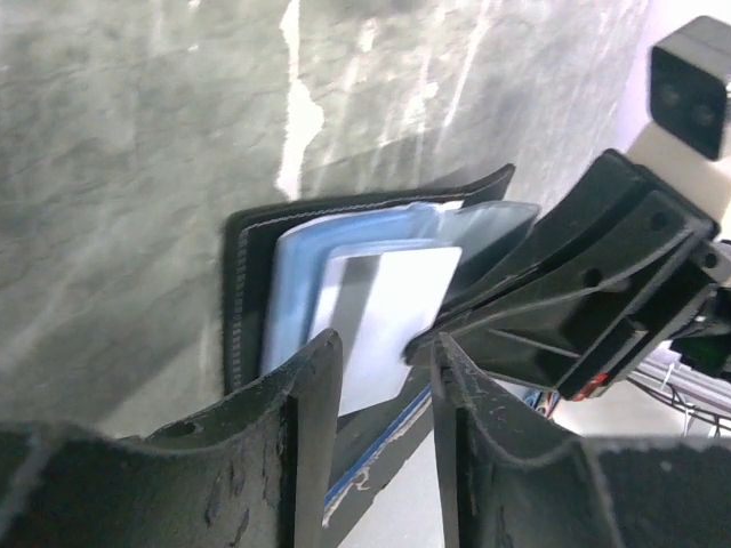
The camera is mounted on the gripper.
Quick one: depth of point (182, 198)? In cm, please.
Point (182, 198) sits about 13.0 cm away.
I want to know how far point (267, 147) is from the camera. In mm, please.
147 mm.
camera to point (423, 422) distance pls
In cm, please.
It's 34.9 cm away.
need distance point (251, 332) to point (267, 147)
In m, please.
Straight line: 0.059 m.
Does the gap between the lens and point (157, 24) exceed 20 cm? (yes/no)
no
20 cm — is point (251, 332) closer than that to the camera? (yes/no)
yes
